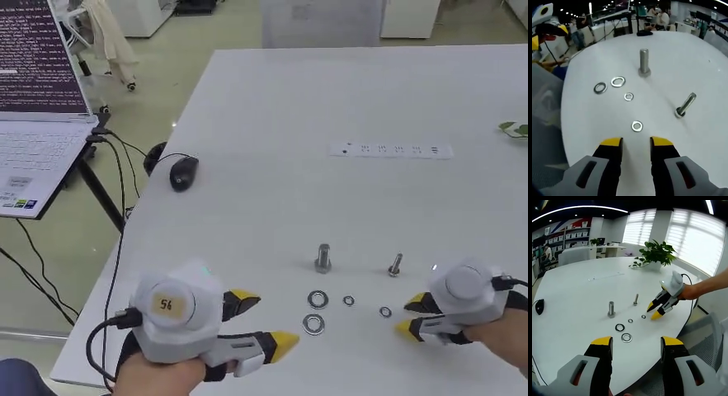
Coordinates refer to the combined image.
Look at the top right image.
extra camera distance the spot at pixel (x=648, y=113) compared to the small bolt near (x=686, y=104):
3.9 cm.
the spot at pixel (x=627, y=156) depth from viewpoint:
10.9 cm.
the spot at pixel (x=616, y=97) range from camera:
17.4 cm.
measured distance the spot at pixel (x=669, y=133) to the small bolt near (x=686, y=104):
5.2 cm.
